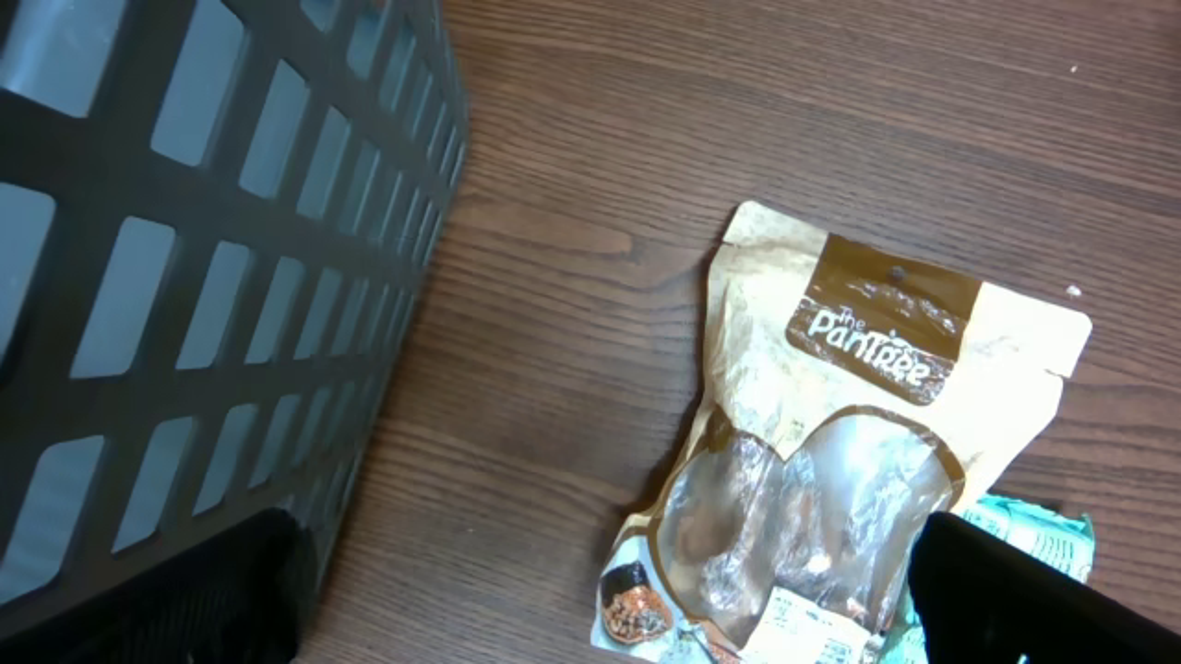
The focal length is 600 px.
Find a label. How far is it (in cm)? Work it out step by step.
Pixel: (882, 312)
Endpoints: (811, 279), (958, 347)
Span in the image = √((958 − 811)² + (347 − 279)²) = 162 px
Actual span ≈ 6.9 cm
Distance = focal length × actual span ÷ span in the image = 600 × 6.9 ÷ 162 = 25.6 cm
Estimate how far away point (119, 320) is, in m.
0.100
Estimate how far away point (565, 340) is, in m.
0.303
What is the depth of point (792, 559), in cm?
26.2
